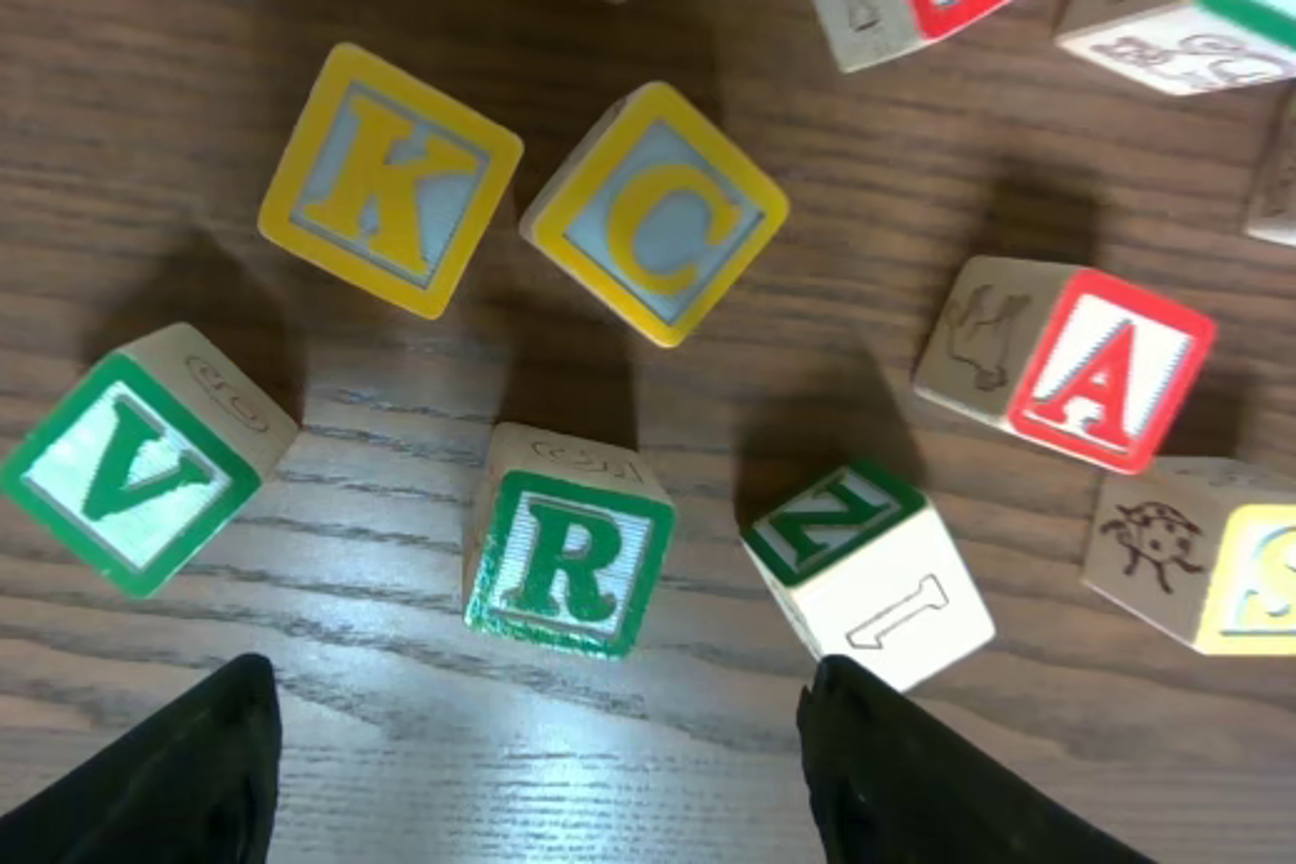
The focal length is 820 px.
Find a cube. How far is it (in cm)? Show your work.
Position in the image: (138, 468)
Edge pixels: (66, 545), (233, 366)
Apparent span = sqrt((233 - 66)^2 + (545 - 366)^2) = 245 px
Physical span ≈ 4.0 cm
Distance from the camera = focal length * physical span / apparent span = 820 * 4.0 / 245 = 13.4 cm
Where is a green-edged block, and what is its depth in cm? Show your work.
Position in the image: (575, 540)
Edge pixels: (484, 546), (652, 585)
Apparent span = sqrt((652 - 484)^2 + (585 - 546)^2) = 172 px
Physical span ≈ 2.9 cm
Distance from the camera = focal length * physical span / apparent span = 820 * 2.9 / 172 = 13.8 cm
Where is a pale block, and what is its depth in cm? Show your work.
Position in the image: (855, 550)
Edge pixels: (815, 487), (928, 675)
Apparent span = sqrt((928 - 815)^2 + (675 - 487)^2) = 219 px
Physical span ≈ 3.9 cm
Distance from the camera = focal length * physical span / apparent span = 820 * 3.9 / 219 = 14.6 cm
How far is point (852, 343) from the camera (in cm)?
16.1
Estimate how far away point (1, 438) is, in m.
0.15
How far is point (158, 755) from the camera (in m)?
0.07
